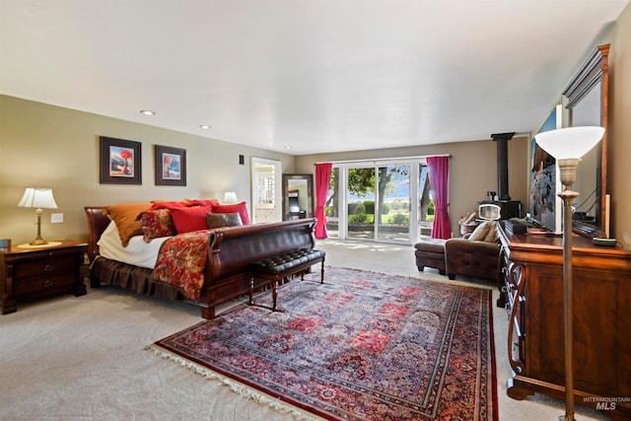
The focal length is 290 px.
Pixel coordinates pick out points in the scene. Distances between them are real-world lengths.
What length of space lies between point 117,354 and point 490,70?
13.2 feet

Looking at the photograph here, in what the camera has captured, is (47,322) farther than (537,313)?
Yes

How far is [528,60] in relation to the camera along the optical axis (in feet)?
8.37

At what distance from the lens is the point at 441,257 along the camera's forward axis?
446 cm

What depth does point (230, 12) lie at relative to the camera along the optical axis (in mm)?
1819

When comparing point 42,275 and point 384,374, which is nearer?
point 384,374

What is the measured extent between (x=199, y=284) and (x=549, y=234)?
3.04m

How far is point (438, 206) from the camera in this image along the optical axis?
665 centimetres

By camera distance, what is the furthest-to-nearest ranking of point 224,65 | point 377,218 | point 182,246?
point 377,218 > point 182,246 > point 224,65

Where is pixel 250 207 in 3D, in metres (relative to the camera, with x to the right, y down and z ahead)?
(-1.49, -0.07, 6.68)

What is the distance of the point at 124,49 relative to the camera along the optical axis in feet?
7.50

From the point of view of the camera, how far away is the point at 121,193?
4.43 metres

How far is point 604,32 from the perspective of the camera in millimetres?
2082

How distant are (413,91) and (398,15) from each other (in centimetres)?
153

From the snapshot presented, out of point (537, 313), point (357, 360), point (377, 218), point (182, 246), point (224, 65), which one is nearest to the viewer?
point (537, 313)

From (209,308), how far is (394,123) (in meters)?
3.83

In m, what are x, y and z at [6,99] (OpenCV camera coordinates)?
(-3.56, -1.28, 3.33)

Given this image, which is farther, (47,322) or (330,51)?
(47,322)

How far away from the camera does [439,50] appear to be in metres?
2.34

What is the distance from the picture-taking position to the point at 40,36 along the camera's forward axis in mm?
2086

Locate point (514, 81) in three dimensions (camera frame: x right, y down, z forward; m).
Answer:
(2.06, -1.34, 2.99)

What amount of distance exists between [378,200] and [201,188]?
4.29m

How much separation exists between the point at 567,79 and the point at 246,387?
159 inches
